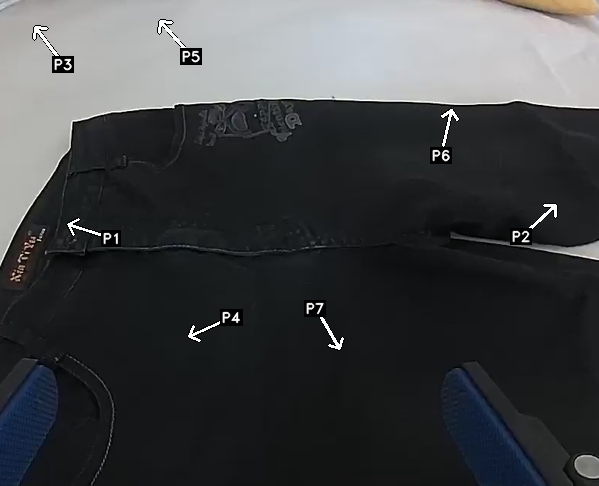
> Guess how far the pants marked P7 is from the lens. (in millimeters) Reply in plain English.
From the viewpoint of this photo, the pants marked P7 is 264 mm away.
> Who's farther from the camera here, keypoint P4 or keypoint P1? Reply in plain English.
Of keypoint P4 and keypoint P1, the one sitting further away is keypoint P1.
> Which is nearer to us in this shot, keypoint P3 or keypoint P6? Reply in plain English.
Between keypoint P3 and keypoint P6, the one closer to the camera is keypoint P6.
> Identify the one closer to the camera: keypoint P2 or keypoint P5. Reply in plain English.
Between keypoint P5 and keypoint P2, the nearer to the camera turns out to be keypoint P2.
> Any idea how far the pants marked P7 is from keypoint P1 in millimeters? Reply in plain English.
The pants marked P7 and keypoint P1 sit about 221 mm from each other.
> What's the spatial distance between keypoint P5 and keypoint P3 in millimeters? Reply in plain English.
The distance separating keypoint P5 and keypoint P3 is roughly 318 mm.
